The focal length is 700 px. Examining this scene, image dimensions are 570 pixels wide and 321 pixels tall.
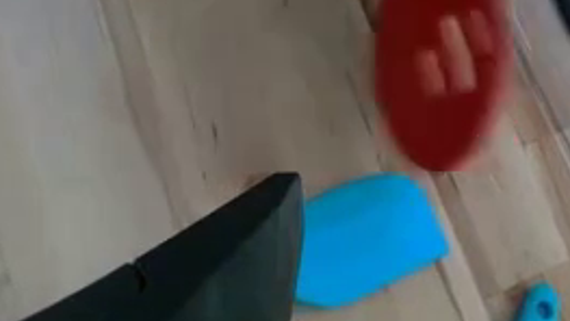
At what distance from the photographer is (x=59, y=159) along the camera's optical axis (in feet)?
0.842

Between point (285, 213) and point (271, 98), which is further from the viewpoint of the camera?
point (271, 98)

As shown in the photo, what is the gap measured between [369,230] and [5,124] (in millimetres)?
129

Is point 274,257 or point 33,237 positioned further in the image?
point 33,237

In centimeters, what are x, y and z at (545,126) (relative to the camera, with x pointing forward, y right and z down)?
(29.4, 11.3, -1.4)

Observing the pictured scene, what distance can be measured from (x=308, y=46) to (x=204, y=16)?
42 millimetres

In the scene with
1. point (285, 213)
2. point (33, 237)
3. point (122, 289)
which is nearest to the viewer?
point (122, 289)

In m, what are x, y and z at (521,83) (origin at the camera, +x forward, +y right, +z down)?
(0.298, 0.104, -0.033)

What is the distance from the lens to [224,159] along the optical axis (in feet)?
0.873

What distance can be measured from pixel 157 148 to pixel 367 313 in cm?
9.6

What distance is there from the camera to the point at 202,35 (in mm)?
277

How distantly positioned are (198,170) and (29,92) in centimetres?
6.3

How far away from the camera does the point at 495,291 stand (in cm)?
27.1

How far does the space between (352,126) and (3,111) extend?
4.78 inches

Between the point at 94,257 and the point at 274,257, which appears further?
the point at 94,257

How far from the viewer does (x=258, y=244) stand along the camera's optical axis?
0.087m

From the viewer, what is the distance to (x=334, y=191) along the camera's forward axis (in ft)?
0.869

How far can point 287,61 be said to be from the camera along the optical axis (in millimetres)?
280

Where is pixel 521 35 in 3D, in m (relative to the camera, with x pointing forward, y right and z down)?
(0.304, 0.107, -0.056)

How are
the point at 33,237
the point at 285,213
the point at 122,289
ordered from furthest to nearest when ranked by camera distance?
the point at 33,237
the point at 285,213
the point at 122,289

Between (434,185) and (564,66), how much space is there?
0.090 meters

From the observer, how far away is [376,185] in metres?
0.269

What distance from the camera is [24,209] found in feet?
0.823
